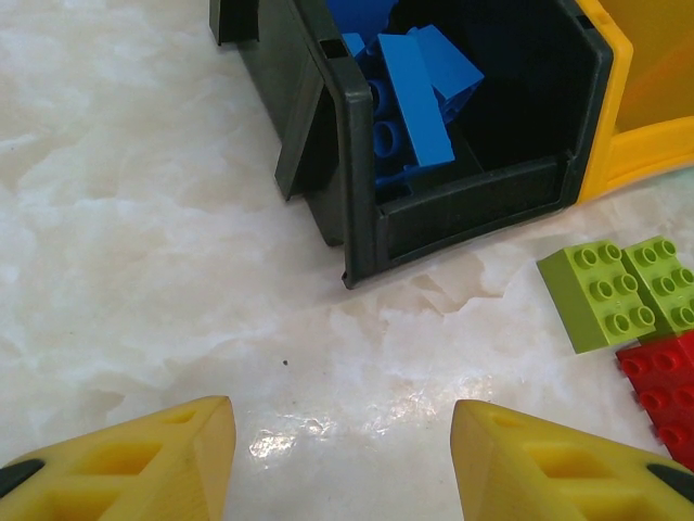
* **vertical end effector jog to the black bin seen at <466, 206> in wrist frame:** up 0.8 in
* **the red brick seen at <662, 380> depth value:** 7.5 in
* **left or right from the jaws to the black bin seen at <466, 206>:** right
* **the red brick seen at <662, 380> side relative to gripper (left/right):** right
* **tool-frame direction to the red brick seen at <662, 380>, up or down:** down
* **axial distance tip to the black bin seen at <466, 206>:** 3.5 in
